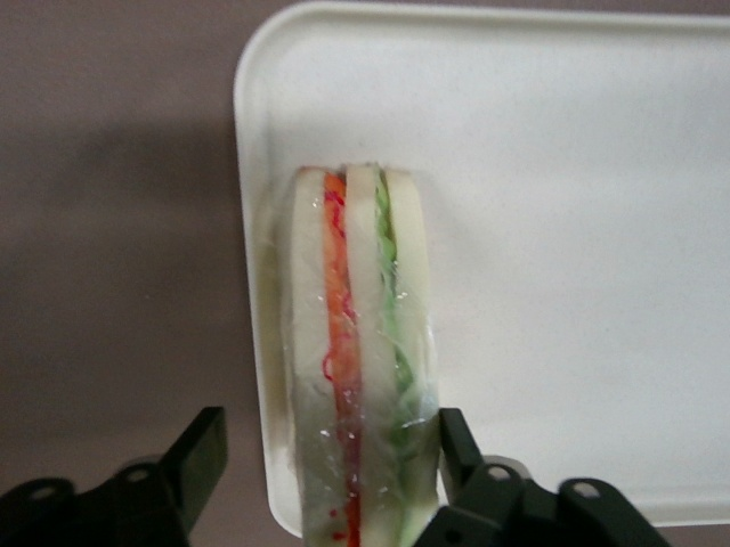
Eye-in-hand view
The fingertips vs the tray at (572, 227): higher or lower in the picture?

Lower.

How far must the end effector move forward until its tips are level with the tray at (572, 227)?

2.2 in.

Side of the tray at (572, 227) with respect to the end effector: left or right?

Right.

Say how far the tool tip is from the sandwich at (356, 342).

1.7 in.

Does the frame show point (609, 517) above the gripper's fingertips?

No.

